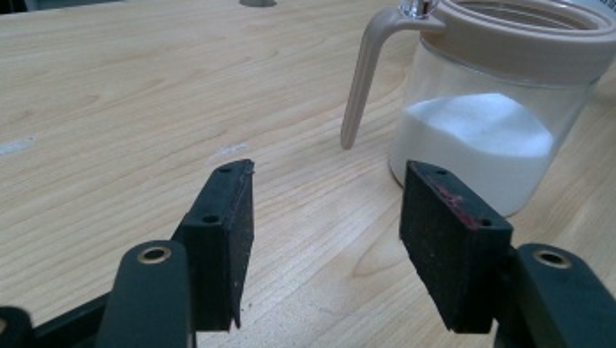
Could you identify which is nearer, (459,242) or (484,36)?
(459,242)

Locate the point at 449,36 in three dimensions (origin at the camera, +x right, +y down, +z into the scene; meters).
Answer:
(0.058, -0.057, 0.159)

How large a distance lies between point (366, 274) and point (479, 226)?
10.0 centimetres

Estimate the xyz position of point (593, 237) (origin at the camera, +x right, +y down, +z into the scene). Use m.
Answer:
(0.142, 0.032, 0.196)

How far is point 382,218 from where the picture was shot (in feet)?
0.636

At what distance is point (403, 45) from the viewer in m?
0.404

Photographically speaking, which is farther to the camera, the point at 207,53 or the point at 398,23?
the point at 207,53

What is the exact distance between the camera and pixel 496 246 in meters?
0.072

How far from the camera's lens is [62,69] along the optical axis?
0.296 metres

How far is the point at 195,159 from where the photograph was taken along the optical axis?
21.8 centimetres

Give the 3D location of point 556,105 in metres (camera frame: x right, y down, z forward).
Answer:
(0.103, -0.029, 0.162)

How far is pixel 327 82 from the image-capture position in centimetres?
31.6

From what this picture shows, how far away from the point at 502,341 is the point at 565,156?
232 millimetres

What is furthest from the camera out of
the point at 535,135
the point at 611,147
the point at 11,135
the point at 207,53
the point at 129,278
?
the point at 207,53

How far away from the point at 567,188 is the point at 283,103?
18.6 centimetres

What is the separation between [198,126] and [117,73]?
10.9cm

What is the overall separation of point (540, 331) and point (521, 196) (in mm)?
158

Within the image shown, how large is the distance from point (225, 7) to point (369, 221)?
1.250 feet

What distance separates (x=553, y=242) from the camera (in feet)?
0.624

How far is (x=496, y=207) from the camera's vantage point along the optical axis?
7.70 inches

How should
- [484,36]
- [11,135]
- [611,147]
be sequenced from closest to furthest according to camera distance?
1. [484,36]
2. [11,135]
3. [611,147]

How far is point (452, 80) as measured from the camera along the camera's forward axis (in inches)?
6.61

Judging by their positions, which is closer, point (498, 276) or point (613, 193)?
point (498, 276)
